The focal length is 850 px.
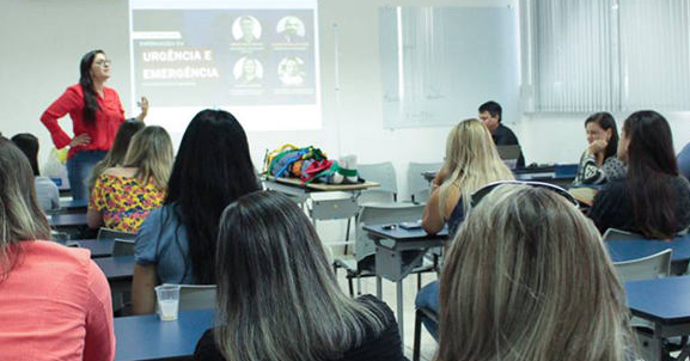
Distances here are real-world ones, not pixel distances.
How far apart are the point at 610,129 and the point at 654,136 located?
6.56ft

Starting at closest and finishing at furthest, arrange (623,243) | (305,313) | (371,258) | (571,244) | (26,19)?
(571,244) < (305,313) < (623,243) < (371,258) < (26,19)

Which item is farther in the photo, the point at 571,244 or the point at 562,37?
the point at 562,37

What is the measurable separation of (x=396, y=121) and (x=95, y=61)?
4.01 m

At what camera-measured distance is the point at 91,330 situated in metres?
1.84

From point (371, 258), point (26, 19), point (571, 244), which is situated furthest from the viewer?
point (26, 19)

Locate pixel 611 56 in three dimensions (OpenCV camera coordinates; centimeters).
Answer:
(247, -115, 796)

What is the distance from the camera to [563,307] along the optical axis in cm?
114

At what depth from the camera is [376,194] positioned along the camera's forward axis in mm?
7442

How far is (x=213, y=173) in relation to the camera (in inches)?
112

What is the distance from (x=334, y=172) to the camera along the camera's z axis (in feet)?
21.3

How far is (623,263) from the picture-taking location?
305 centimetres

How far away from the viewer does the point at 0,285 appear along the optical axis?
5.51 ft

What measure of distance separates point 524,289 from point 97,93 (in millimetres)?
5290

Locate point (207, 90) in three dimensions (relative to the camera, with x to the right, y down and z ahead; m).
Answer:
(-1.38, -0.91, 8.52)

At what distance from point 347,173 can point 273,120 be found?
2.40 metres

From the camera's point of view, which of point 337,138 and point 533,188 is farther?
point 337,138

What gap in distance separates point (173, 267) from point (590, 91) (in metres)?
6.31

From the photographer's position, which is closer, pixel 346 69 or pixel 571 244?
pixel 571 244

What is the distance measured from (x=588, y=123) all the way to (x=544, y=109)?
3.25m

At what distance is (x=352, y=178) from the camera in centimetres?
652

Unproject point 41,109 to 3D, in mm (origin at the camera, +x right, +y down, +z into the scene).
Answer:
(-2956, -693, 8195)

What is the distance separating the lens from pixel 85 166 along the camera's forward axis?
5.88 meters
